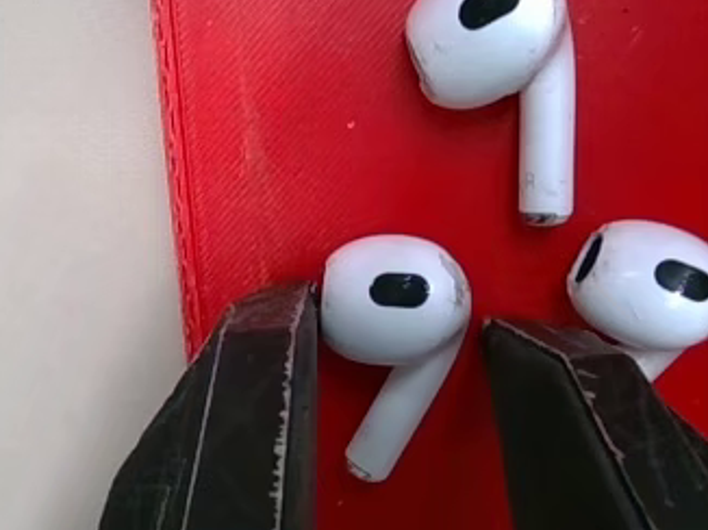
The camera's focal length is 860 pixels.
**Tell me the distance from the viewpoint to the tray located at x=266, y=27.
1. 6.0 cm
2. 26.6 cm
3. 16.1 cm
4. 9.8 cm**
4

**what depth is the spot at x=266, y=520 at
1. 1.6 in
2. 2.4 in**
2

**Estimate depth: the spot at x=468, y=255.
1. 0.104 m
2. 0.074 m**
1

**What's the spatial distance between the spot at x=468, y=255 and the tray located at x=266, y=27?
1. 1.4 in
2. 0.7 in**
1

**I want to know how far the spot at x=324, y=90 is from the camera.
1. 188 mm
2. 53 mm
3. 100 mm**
3

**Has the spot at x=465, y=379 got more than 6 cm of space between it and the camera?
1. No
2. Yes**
2

